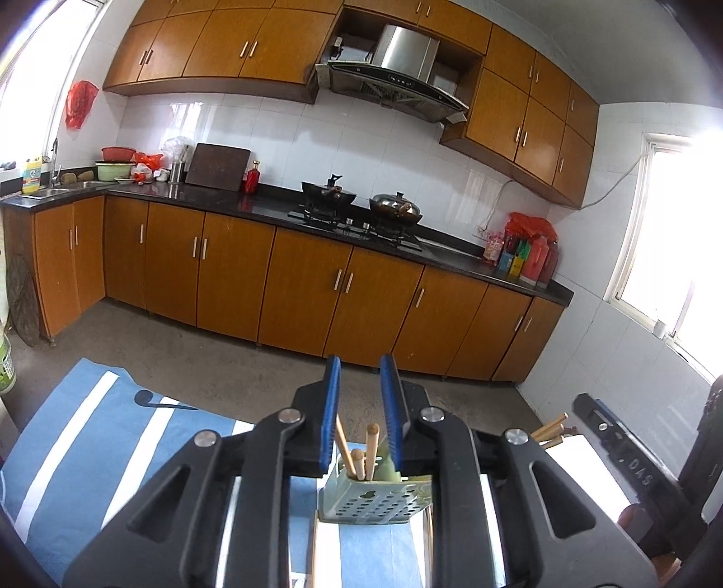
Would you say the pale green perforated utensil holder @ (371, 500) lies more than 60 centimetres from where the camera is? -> no
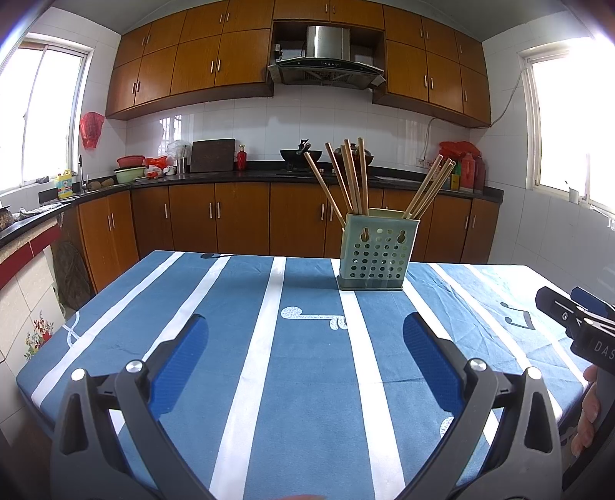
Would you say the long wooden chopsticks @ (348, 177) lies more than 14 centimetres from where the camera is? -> yes
